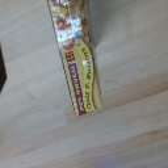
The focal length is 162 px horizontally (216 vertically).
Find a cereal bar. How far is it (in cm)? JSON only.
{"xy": [80, 62], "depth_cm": 17.8}
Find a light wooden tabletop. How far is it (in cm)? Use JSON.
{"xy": [134, 59], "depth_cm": 31.6}
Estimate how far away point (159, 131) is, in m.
0.388
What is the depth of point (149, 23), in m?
0.288
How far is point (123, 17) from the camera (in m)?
0.285
